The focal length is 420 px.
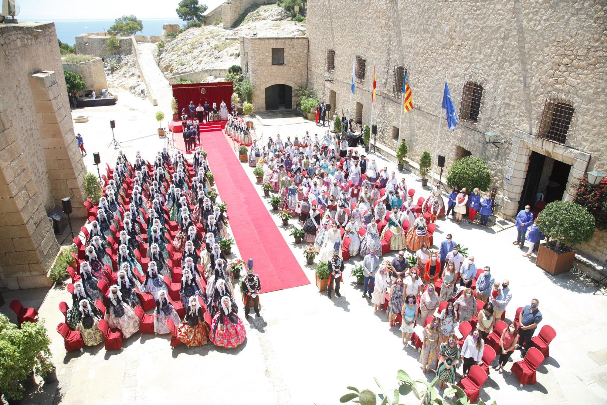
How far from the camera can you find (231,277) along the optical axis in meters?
11.2

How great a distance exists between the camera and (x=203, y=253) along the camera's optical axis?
38.0ft

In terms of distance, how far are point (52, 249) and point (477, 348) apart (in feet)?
38.1

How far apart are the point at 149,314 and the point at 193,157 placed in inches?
401

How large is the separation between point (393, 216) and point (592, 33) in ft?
23.5

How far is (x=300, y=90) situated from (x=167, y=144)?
1110 centimetres

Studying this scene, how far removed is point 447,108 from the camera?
15.9 meters

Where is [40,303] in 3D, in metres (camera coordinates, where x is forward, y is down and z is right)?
(10.95, 2.65, -6.90)

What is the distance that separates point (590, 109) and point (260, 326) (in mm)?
10568

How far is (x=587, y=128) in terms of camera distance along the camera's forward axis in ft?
38.1

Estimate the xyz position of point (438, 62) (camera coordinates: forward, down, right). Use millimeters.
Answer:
(17281, -5811, 5572)

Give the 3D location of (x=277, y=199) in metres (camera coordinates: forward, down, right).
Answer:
(15.70, -0.13, -0.98)

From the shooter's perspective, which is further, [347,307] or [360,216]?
[360,216]

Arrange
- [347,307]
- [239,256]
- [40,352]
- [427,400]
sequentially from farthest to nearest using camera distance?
1. [239,256]
2. [347,307]
3. [40,352]
4. [427,400]

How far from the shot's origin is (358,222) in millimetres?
13078

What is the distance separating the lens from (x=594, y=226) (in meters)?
11.3

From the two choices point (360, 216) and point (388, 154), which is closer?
point (360, 216)

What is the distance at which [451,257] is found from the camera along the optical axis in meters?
10.3

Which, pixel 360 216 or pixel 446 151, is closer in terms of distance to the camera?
pixel 360 216

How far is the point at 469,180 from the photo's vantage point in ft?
48.0

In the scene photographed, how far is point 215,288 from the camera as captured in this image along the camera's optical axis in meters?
9.40

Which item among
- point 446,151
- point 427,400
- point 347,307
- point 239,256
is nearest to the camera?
point 427,400

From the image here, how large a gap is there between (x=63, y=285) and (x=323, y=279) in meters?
7.26
